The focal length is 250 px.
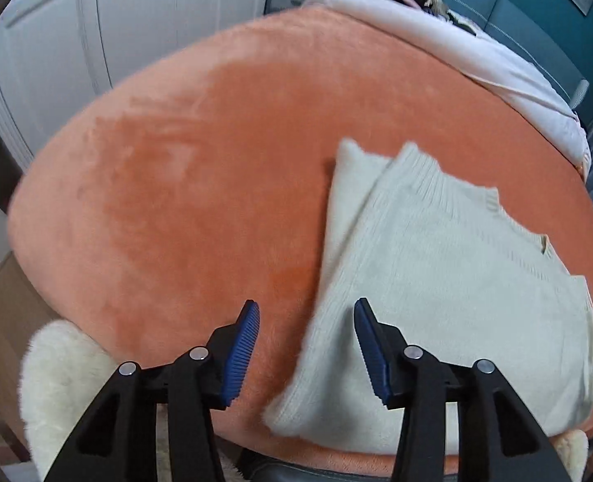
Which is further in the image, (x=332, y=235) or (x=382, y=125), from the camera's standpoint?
(x=382, y=125)

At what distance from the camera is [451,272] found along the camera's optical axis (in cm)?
17.6

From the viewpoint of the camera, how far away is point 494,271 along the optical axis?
0.186m

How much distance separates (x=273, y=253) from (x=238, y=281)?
31 millimetres

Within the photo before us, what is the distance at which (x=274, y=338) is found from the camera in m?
0.150

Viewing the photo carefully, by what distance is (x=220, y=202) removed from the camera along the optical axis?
7.24 inches

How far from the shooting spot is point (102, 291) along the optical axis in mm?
136

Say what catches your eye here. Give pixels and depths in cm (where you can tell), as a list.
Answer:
- orange blanket [207, 168]: 19.6 cm
- white duvet [471, 49]
- cream knit sweater [438, 284]: 16.9 cm

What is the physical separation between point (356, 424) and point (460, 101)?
645 mm

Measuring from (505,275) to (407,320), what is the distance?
5.42 inches

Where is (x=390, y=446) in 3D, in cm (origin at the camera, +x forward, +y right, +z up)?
(10.9, 5.6, -12.6)

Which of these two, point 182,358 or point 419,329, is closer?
point 182,358

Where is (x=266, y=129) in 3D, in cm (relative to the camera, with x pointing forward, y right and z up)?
(23.3, -3.0, 11.0)

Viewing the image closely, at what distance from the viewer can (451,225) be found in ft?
0.643

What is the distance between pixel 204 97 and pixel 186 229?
0.172m

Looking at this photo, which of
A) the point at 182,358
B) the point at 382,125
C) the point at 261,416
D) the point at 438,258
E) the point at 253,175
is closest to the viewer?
the point at 182,358

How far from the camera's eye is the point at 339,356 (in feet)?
0.418

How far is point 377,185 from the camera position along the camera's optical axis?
19.0cm
